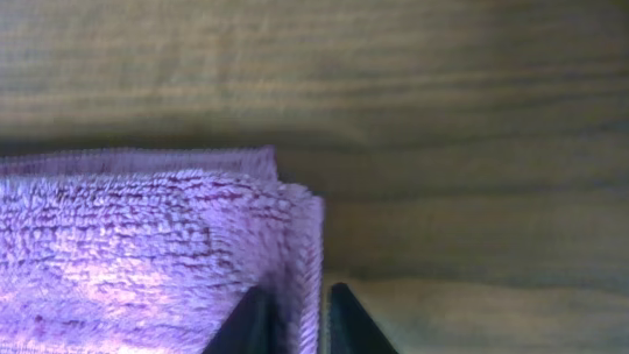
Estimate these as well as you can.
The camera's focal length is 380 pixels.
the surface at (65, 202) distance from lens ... 4.6 inches
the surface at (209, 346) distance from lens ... 2.5 inches
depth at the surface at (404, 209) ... 5.0 inches
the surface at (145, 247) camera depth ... 4.5 inches
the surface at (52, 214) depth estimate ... 4.6 inches
